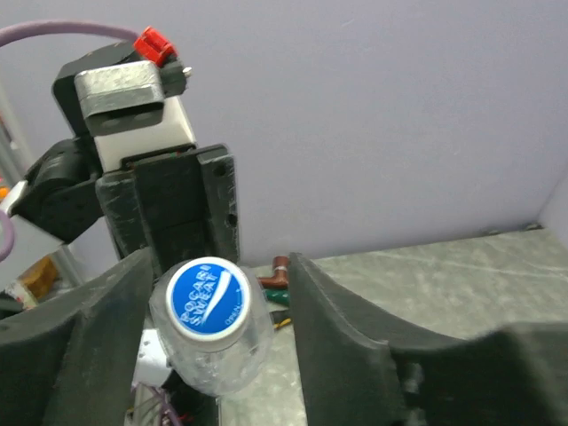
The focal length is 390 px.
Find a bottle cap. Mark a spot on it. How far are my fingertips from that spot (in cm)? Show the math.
Where the fingertips would meet: pixel (218, 259), depth ~ 14.9 cm
Bottle cap: pixel (209, 284), depth ~ 13.2 cm
Ahead = object depth - fingertip depth = 13.2 - 14.9 = -1.7 cm
Right of the fingertips ~ -0.3 cm
Down from the fingertips ~ 0.6 cm
Distance = sqrt(ahead**2 + right**2 + down**2) = sqrt((-1.7)**2 + (-0.3)**2 + 0.6**2) = 1.8 cm
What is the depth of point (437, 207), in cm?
78.5
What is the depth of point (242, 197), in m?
0.739
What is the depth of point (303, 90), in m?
0.618
